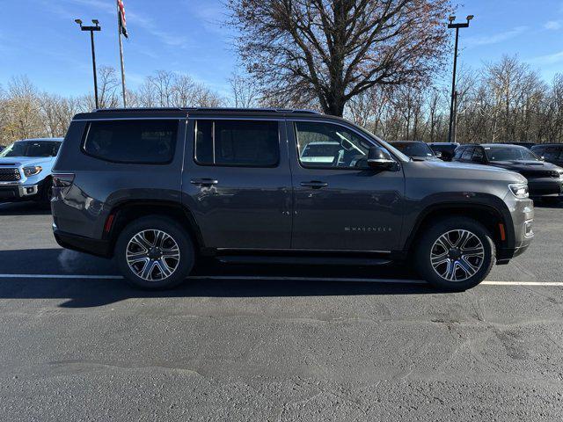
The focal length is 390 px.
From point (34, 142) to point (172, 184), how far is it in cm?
964

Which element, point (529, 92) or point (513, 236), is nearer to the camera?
point (513, 236)

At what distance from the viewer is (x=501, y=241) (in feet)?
14.7

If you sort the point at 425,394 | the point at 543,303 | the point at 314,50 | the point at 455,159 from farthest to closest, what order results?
the point at 314,50, the point at 455,159, the point at 543,303, the point at 425,394

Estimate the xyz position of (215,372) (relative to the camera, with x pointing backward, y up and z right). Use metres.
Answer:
(-2.94, -1.21, -0.49)

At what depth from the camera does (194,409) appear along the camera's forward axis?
253 centimetres

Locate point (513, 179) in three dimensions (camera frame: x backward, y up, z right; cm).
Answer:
(-446, 35, 263)

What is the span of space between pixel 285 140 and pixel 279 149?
0.44 ft

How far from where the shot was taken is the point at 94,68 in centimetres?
2391

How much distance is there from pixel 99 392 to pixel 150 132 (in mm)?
2861

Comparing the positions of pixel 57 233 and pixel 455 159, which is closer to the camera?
pixel 57 233

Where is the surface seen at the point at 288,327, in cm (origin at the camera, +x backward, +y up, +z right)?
(-367, -109, 6)

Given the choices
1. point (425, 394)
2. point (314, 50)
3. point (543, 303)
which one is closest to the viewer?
point (425, 394)

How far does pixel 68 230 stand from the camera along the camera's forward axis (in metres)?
4.61

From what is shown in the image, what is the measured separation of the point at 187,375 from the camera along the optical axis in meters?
2.89

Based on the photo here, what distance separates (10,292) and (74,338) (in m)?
1.77

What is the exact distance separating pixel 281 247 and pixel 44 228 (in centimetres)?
635

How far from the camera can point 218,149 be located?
4.48 metres

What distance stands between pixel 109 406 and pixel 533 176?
12377 mm

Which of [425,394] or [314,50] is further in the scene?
[314,50]

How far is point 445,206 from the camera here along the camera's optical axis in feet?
14.4

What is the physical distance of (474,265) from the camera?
4.52 metres

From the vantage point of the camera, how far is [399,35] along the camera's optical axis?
1939cm
